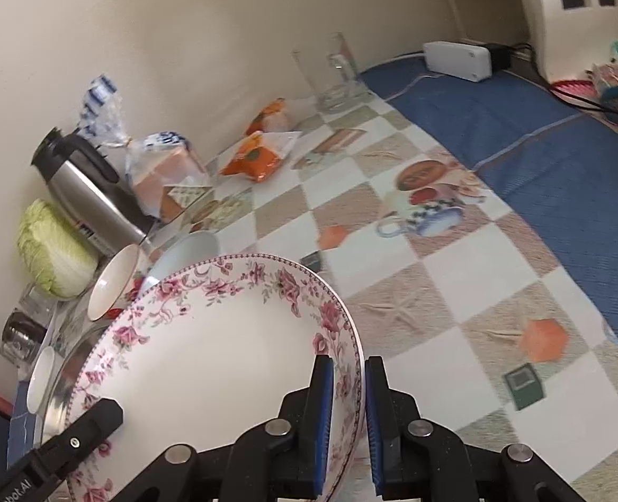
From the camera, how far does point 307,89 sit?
573 millimetres

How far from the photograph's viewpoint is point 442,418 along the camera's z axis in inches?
6.25

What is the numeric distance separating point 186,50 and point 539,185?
0.580 metres

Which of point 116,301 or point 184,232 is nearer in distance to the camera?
point 116,301

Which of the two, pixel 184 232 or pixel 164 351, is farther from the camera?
pixel 184 232

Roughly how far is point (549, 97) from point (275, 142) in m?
0.364

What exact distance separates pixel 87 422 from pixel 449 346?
223mm

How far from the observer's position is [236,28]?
472 millimetres

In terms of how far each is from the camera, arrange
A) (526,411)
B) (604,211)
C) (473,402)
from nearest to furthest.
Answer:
(526,411), (473,402), (604,211)

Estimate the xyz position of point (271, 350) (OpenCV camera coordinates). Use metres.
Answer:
(-0.020, 0.051, 0.161)

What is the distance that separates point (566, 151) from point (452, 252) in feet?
0.551

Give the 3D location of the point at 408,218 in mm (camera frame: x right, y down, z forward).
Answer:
(85, -28, 269)

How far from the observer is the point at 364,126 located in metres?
0.410

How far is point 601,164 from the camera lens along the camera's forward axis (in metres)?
0.199

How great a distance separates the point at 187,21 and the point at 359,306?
22.02 inches

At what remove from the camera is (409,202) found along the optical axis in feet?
0.922

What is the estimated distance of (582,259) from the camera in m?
0.167

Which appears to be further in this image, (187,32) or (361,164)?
(187,32)

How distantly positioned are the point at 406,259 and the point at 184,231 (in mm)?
343

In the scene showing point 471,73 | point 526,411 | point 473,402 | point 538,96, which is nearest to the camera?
point 526,411

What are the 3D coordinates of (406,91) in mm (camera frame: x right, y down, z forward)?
(137, -237, 423)

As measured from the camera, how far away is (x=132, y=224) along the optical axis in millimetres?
536

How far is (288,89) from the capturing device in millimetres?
567
